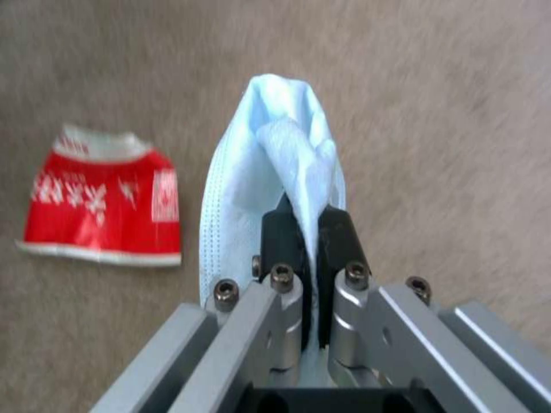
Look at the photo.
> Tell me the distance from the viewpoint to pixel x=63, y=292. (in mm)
About 264 mm
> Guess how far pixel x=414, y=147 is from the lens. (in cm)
About 32.8 cm
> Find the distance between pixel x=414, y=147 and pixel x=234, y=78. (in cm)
About 23.2 cm
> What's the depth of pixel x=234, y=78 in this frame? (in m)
About 0.362 m
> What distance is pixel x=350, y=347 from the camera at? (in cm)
About 9.3 cm
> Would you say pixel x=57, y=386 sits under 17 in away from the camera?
Yes
